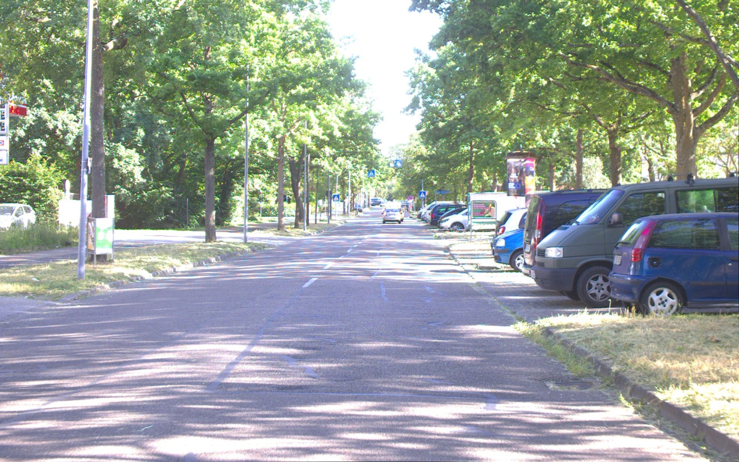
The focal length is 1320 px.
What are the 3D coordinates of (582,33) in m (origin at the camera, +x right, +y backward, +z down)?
(6.59, -40.39, -5.87)

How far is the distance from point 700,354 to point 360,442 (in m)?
5.30

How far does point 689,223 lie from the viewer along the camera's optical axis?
17.4 meters

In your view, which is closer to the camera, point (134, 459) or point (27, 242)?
point (134, 459)

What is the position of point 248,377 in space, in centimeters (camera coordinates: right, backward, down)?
(-110, -1216, 139)

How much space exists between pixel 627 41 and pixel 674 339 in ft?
99.6

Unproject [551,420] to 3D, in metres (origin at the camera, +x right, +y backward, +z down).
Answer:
(1.39, -9.96, 1.45)

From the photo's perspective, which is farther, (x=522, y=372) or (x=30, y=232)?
(x=30, y=232)

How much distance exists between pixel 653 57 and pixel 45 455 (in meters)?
33.5

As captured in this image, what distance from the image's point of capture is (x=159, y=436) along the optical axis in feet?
28.9

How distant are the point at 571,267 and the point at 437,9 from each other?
2188 centimetres

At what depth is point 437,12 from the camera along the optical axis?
4050 centimetres

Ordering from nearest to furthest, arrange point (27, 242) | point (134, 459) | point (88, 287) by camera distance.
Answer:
point (134, 459)
point (88, 287)
point (27, 242)

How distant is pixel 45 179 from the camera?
61.1 metres

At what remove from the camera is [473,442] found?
8.86 metres

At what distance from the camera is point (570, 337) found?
15269 millimetres

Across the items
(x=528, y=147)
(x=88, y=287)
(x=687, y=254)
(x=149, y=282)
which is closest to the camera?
(x=687, y=254)

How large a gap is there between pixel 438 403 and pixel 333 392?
1017mm

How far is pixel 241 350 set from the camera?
47.6 ft

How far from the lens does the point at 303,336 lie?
52.5 ft

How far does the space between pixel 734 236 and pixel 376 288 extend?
9.32 metres

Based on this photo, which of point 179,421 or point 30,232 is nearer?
point 179,421

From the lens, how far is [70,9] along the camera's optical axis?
30.4 metres
